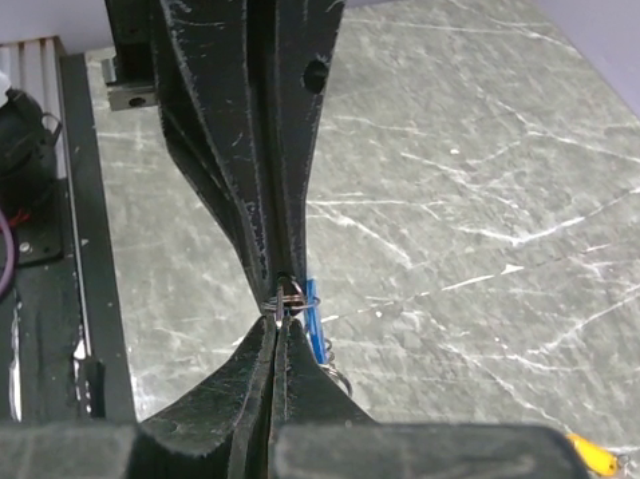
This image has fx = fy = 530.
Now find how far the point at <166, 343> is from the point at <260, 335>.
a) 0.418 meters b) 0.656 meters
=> a
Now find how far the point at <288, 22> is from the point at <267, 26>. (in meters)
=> 0.006 meters
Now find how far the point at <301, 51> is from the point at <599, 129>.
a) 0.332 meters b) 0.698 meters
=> b
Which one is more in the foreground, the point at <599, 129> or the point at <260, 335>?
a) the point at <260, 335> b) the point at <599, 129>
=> a
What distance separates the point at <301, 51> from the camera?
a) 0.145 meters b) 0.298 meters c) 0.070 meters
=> a
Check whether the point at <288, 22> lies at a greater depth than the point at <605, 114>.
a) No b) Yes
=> a
